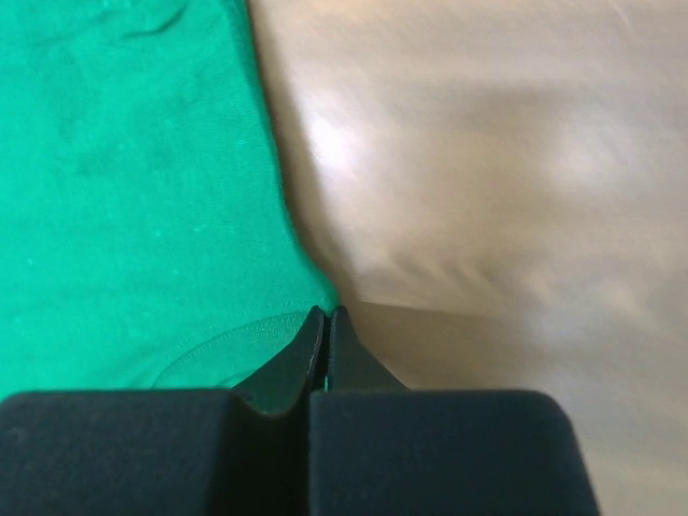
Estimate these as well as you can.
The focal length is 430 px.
Prompt: At what distance from the camera does point x=340, y=151 appear in metres?
Response: 0.14

Prompt: Distance of point x=423, y=53 from the lens in metres?
Response: 0.13

Prompt: How much distance separates the camera from point x=12, y=202 in metres?
Response: 0.19

Prompt: closer one? point x=9, y=232 / point x=640, y=27
Response: point x=640, y=27

Prompt: Tell me the distance between point x=115, y=295 and point x=640, y=27. I need it in metres.
Response: 0.20

